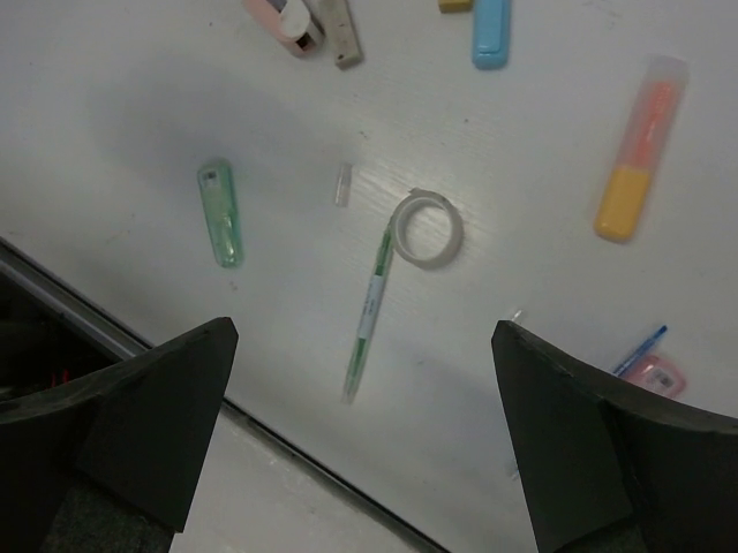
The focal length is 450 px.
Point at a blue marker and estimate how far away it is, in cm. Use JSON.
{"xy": [490, 43], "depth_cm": 30.5}
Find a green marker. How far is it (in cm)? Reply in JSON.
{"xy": [383, 262], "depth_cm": 33.9}
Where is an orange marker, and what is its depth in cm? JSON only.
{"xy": [662, 91], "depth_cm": 28.2}
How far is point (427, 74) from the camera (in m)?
0.331
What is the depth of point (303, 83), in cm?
35.6
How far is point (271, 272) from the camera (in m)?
0.362
